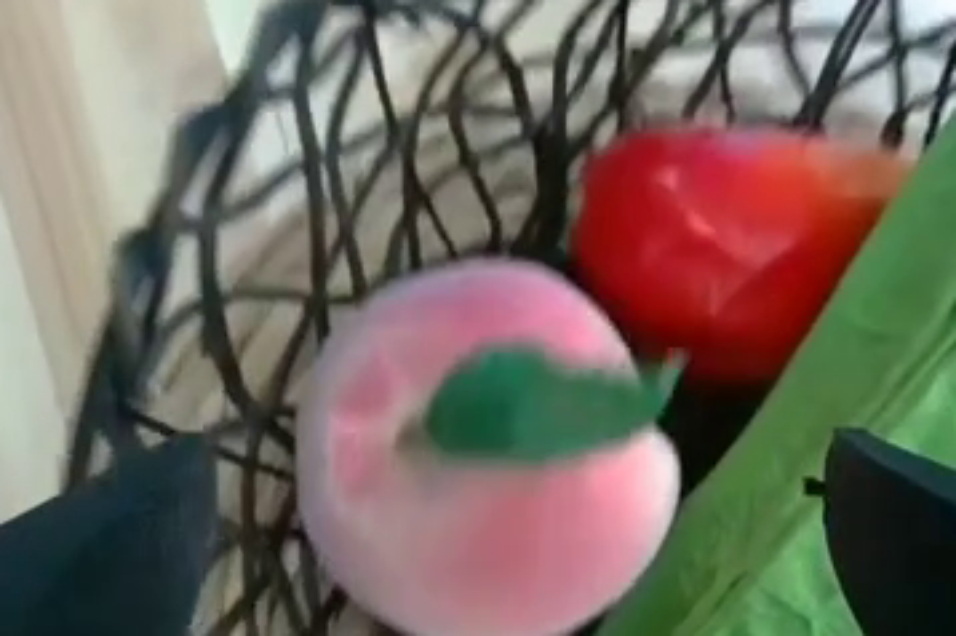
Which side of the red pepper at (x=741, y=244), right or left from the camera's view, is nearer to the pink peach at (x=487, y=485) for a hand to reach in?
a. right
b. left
b.

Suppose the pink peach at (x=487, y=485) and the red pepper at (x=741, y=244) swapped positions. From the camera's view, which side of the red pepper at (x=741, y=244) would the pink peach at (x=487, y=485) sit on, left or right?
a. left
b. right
b.

